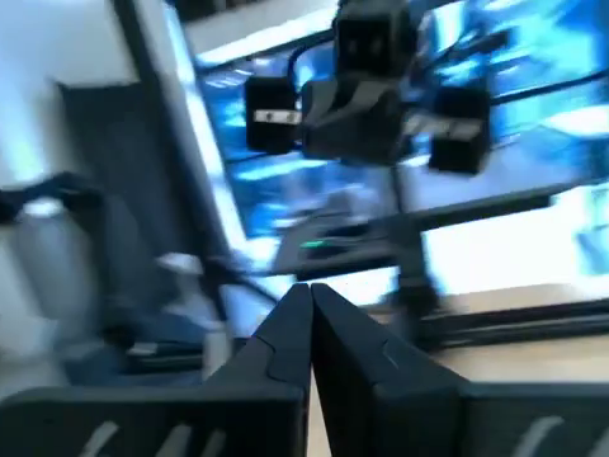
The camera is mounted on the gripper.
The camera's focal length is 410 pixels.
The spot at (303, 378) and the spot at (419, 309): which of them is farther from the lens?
The spot at (419, 309) is further.
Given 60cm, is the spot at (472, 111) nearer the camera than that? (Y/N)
Y
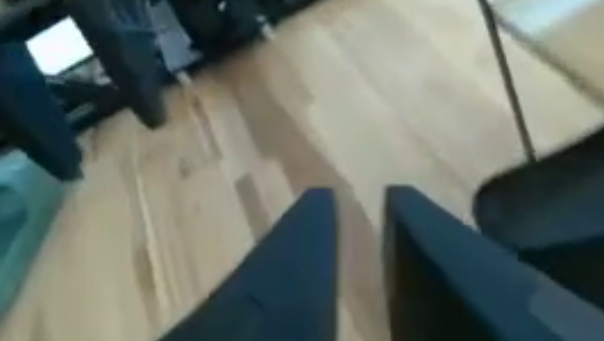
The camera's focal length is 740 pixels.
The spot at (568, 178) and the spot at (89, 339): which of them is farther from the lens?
The spot at (89, 339) is further.
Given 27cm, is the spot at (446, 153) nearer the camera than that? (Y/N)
N
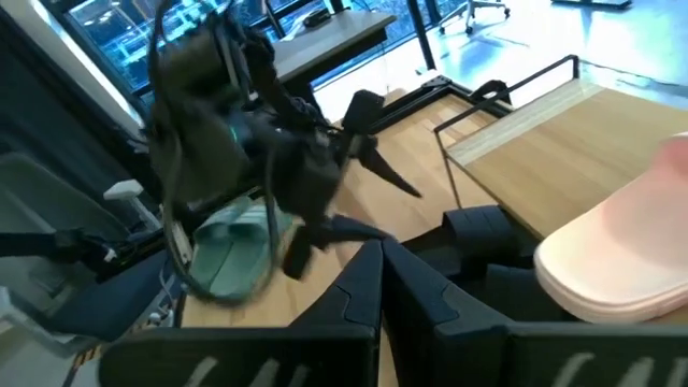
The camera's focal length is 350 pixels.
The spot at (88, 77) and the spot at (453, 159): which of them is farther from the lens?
The spot at (88, 77) is further.
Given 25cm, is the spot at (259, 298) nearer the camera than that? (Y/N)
N
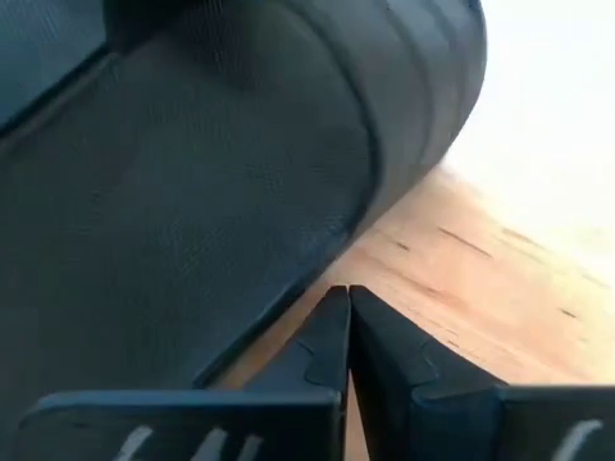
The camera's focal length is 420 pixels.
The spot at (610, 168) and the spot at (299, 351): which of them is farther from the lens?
The spot at (610, 168) is further.
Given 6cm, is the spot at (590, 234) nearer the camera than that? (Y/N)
N
